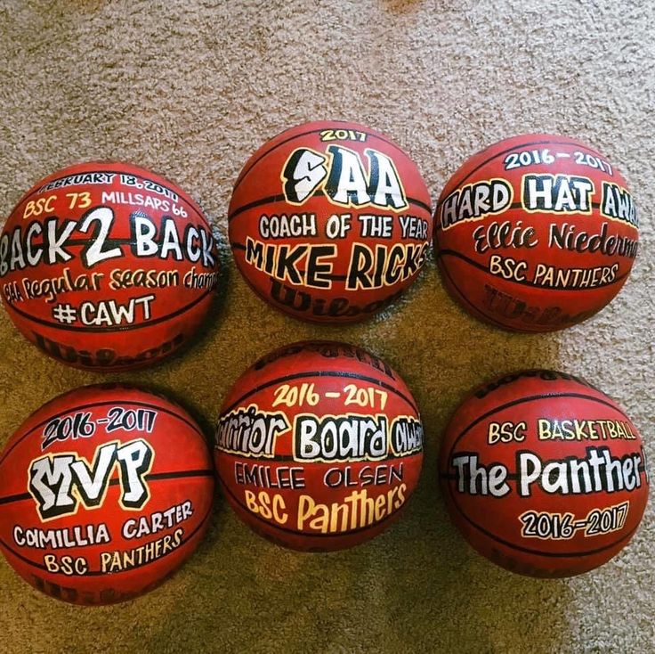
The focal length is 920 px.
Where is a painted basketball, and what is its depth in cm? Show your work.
Pixel: (543, 473)
Opposite edges: (461, 405), (626, 543)
Span in pixels = √((626 − 461)² + (543 − 405)²) = 215 px
Actual span ≈ 23.3 cm
Distance = focal length × actual span ÷ span in pixels = 920 × 23.3 ÷ 215 = 99.7 cm
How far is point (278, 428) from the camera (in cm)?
95.9
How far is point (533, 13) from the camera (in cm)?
122.1
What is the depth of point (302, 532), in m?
0.965
